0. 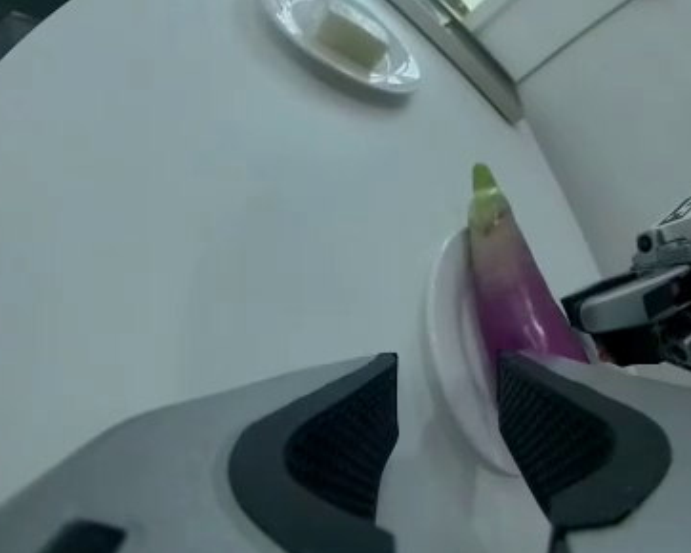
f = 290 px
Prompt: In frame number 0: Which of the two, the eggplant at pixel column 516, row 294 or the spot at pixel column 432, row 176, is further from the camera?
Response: The spot at pixel column 432, row 176.

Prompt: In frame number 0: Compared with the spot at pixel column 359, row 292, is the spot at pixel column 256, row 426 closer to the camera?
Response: Yes.

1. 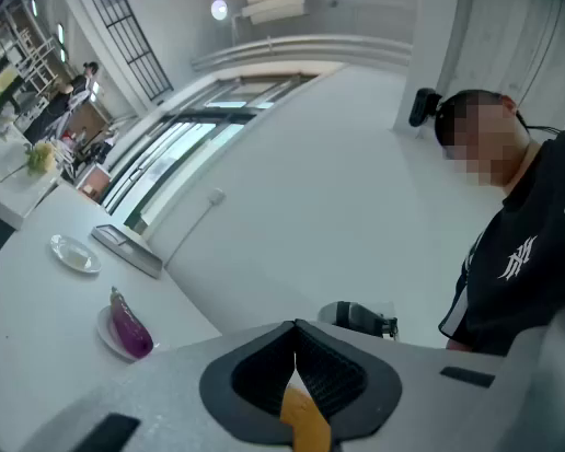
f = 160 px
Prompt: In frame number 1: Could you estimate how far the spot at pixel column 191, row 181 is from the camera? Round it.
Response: 116 cm.

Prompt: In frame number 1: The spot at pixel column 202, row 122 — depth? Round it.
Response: 246 cm.

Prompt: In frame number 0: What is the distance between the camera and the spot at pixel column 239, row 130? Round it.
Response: 12 cm.

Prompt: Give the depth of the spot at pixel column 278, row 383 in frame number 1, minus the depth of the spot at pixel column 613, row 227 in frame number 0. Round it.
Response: -34 cm.

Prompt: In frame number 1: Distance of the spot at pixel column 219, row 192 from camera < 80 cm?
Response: No.

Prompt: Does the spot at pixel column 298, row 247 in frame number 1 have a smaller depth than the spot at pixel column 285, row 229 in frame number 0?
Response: No.

